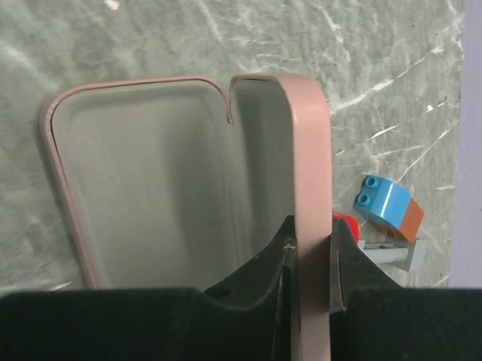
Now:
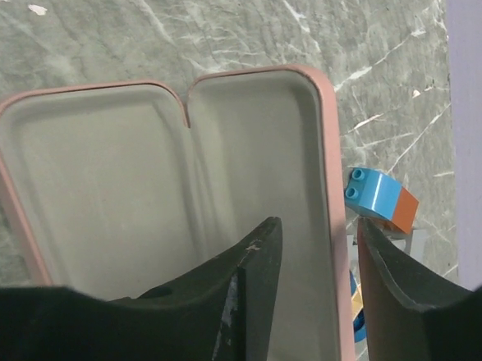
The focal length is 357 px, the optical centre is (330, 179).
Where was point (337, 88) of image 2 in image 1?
[360, 98]
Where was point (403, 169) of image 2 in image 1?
[410, 180]
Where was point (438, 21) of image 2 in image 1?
[456, 41]
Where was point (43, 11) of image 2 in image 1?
[116, 6]
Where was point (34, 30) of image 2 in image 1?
[107, 23]
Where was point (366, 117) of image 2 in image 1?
[383, 128]
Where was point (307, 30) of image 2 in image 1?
[341, 41]
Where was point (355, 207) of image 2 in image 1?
[365, 213]
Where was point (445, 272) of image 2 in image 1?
[436, 282]
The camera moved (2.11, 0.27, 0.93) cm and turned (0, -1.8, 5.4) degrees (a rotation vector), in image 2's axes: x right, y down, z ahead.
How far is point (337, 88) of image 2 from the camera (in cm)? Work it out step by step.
Match in image 1: (360, 98)
Lens distortion: small
Without the rotation = (360, 98) rotated by (0, 1.8, -5.4) degrees = (364, 95)
Parallax in x = 364 − 337 = 27 px
Pixels from centre = 364 − 330 = 34 px
Depth = (focal length × move right − pixels from centre × move ahead) ÷ parallax = (357 × 2.11 − 34 × 0.93) ÷ 27 = (753.27 − 31.62) ÷ 27 = 721.65 ÷ 27 = 26.7 cm
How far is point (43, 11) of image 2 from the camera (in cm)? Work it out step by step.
Match in image 1: (116, 6)
Lens distortion: small
Without the rotation = (116, 6) rotated by (0, 1.8, -5.4) degrees = (116, 29)
Parallax in x = 116 − 43 = 73 px
Pixels from centre = 116 − 330 = -214 px
Depth = (focal length × move right − pixels from centre × move ahead) ÷ parallax = (357 × 2.11 − (-214) × 0.93) ÷ 73 = (753.27 − (-199.02)) ÷ 73 = 952.29 ÷ 73 = 13.0 cm
